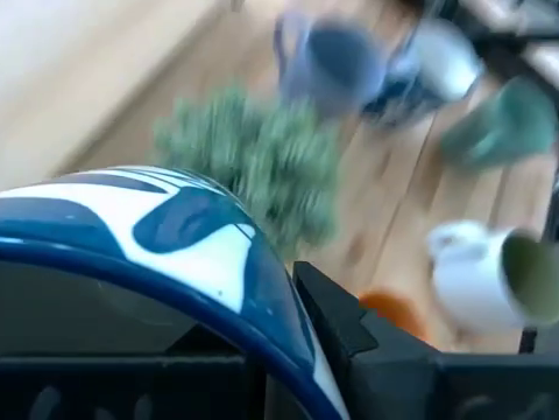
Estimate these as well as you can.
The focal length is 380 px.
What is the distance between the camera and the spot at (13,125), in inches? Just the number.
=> 10.7
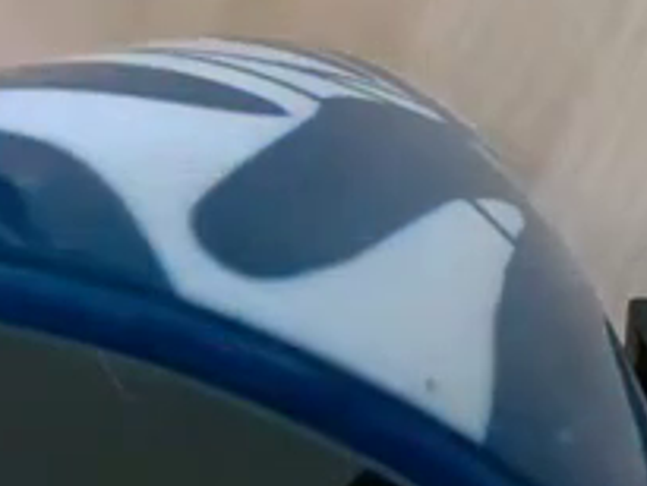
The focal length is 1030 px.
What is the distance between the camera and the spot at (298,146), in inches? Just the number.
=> 3.5
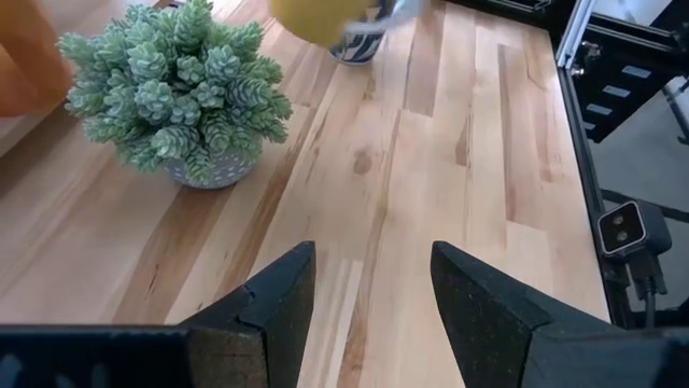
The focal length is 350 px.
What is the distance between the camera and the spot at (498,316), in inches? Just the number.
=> 2.8
